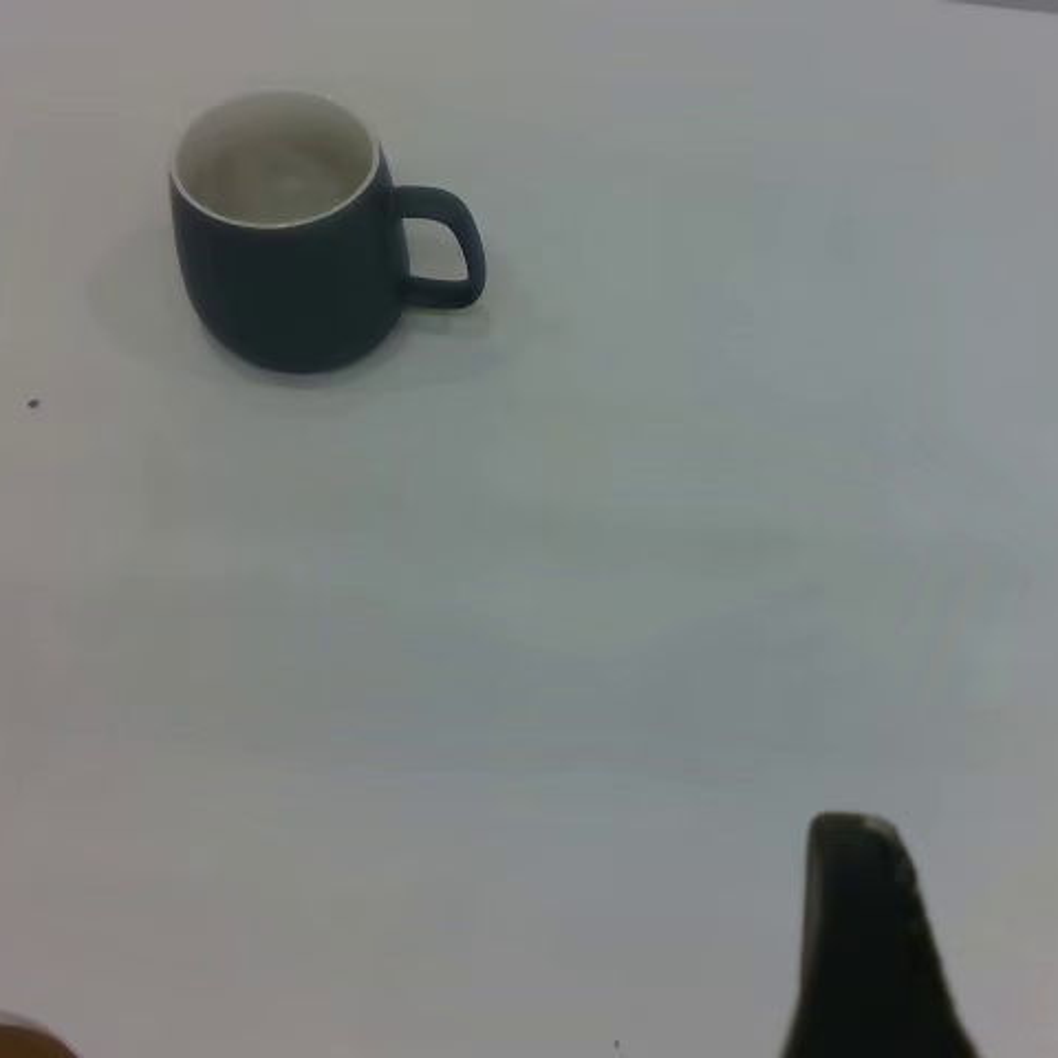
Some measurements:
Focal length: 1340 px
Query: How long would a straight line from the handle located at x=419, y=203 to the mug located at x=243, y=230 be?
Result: Around 7.5 centimetres
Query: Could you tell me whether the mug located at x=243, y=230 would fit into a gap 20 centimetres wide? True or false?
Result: True
